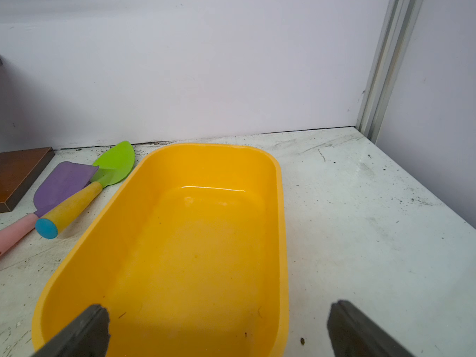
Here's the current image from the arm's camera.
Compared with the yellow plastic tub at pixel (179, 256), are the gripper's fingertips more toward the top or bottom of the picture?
bottom
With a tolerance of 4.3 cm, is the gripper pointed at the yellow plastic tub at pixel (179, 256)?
no
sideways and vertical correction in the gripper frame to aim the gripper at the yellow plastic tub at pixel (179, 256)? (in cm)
4.2 to the left and 9.7 down
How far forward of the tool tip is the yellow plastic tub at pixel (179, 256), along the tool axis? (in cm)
13.5
